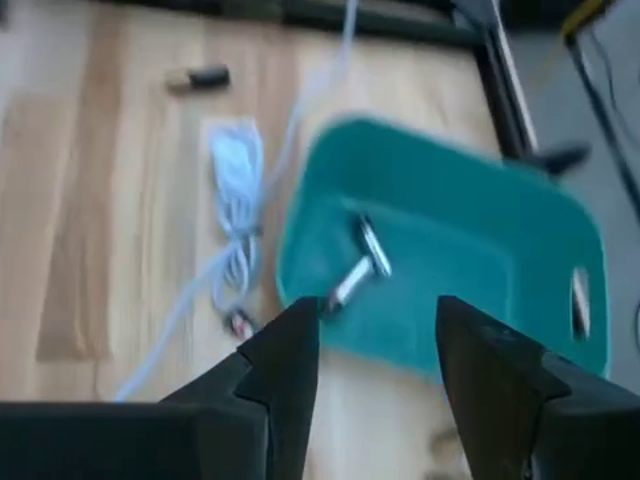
I need to center on the teal bin located at [528, 254]. Shift left or right? Tell me briefly.
That's right.

Teleop check — nudging the hand 0.4 metres forward, would it still be short of the teal bin located at [528, 254]? True or false?
false

